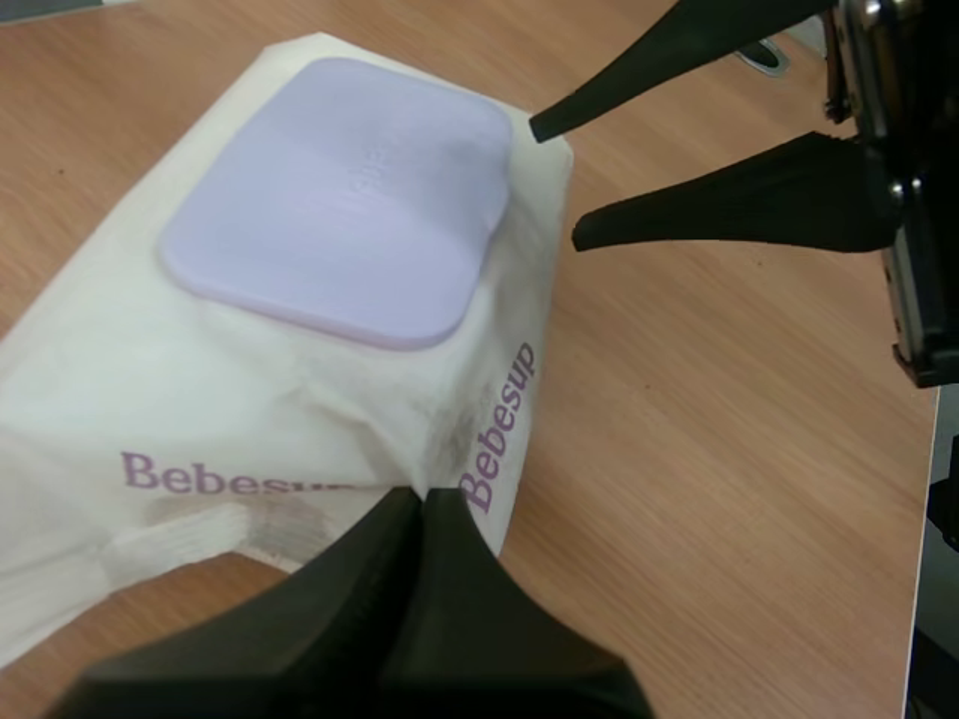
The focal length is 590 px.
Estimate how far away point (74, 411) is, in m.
0.114
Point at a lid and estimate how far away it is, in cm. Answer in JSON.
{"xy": [342, 199], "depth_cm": 14.9}
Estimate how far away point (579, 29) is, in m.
0.419
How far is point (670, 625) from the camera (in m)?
0.201
